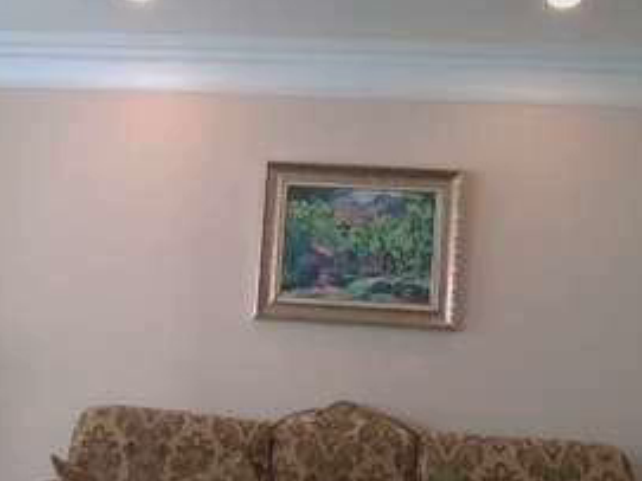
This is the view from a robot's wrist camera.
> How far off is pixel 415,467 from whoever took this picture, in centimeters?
336.3 cm.
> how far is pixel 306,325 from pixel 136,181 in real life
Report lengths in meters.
0.938 m.
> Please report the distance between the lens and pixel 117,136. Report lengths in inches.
154.2 in.
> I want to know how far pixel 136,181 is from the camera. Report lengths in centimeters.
387.5 cm.
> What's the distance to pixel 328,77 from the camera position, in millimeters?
3949 mm.
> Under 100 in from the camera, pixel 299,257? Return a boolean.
False
